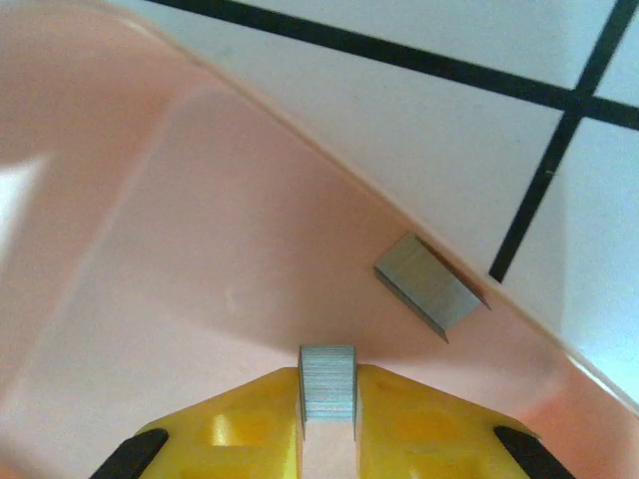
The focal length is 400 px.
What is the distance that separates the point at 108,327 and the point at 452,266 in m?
0.094

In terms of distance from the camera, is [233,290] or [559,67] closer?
[559,67]

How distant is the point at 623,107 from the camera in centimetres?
7.4

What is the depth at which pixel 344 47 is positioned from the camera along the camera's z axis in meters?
0.077

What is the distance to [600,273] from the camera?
87mm

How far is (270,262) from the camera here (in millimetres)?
95

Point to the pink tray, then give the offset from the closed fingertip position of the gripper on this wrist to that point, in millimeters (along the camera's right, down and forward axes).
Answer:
(150, 249), offset (-45, -33, 7)

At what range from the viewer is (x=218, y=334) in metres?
0.105

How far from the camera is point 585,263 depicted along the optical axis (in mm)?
86

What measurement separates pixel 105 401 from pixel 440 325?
10.3 centimetres

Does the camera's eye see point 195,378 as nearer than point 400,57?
No

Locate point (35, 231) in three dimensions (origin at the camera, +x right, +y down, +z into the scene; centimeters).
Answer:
(-7.5, -0.3, 10.3)

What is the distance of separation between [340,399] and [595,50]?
8.9 cm

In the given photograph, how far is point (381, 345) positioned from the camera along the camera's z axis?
0.324ft

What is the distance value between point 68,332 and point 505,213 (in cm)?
12.1

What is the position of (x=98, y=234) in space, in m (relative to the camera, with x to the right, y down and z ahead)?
(-0.057, -0.002, 0.101)

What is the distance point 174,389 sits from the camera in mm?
114
